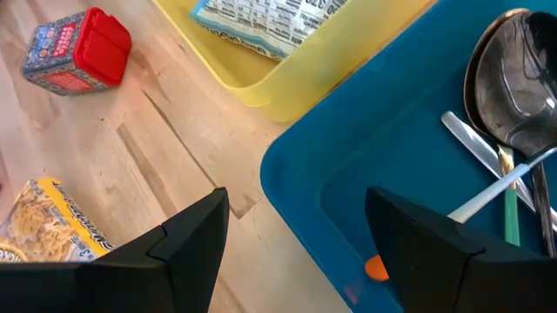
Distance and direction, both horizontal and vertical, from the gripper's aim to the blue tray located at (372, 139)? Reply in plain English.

To aim the arm at the blue tray, jog it 49 mm right and 2 mm up.

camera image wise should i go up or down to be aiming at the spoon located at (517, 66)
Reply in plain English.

Per the wrist feed, pointing the jaws at the spoon located at (517, 66) needs a move up.

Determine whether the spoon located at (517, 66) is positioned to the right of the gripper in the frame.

yes

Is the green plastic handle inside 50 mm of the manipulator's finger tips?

no

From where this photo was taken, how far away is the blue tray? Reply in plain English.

Relative to the camera, the blue tray sits at a depth of 178 mm.

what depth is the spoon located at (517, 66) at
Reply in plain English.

Relative to the camera, the spoon located at (517, 66) sits at a depth of 138 mm.

